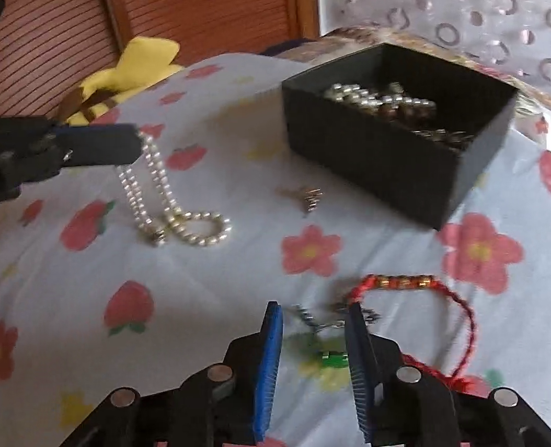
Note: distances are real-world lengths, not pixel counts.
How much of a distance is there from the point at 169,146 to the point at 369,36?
1115 mm

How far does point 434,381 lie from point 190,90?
15.08 inches

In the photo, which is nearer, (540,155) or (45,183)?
(540,155)

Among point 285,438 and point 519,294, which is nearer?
point 285,438

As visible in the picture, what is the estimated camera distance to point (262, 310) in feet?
0.51

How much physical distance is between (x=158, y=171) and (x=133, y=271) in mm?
64

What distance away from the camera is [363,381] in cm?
7.6

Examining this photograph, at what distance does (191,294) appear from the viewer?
6.64 inches

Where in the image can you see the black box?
(383, 142)

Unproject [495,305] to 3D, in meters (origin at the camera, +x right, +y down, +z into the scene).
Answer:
(0.112, 0.042, 0.134)

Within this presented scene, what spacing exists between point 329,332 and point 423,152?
0.10 meters

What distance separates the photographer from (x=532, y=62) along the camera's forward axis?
1205 millimetres

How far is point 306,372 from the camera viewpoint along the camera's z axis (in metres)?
0.13

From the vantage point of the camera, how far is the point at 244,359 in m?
0.09

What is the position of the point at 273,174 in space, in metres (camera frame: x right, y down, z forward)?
(-0.002, -0.035, 0.224)

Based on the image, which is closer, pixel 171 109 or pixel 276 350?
pixel 276 350

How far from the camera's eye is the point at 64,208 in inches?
9.58

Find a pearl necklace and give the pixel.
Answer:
(163,191)

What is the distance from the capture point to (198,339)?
0.15 m
